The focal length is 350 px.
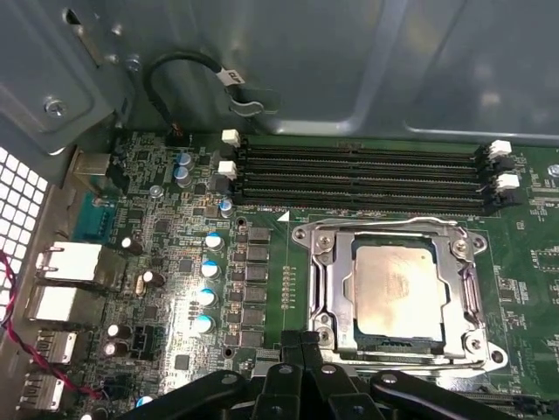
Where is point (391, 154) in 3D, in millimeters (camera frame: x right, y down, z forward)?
(66, -34, 199)

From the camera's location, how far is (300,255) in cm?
18.0

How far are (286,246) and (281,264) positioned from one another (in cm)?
1.0

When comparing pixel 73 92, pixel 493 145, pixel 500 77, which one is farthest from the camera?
pixel 493 145

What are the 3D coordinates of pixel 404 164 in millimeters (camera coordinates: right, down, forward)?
(73, -28, 199)

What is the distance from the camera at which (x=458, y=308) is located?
16.4 cm

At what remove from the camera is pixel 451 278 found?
0.169 metres

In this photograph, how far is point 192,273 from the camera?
177mm

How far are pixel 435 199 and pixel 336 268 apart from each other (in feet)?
0.229

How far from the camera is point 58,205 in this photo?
0.530 feet

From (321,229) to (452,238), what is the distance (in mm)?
67

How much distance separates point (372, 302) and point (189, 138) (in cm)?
13.8

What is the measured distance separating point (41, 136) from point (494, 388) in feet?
0.745

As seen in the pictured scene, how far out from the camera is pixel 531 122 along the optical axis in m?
0.188

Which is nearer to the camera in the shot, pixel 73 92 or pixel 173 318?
pixel 73 92

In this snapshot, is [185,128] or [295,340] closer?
[295,340]

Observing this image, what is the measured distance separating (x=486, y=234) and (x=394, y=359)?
0.277ft

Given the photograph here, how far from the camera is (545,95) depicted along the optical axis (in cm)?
16.9

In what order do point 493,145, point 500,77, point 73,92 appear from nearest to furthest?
1. point 73,92
2. point 500,77
3. point 493,145

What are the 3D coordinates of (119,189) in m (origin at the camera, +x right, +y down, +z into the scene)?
(-0.086, -0.013, 0.188)

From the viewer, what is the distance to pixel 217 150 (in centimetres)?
20.3

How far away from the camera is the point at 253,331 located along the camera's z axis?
0.165m
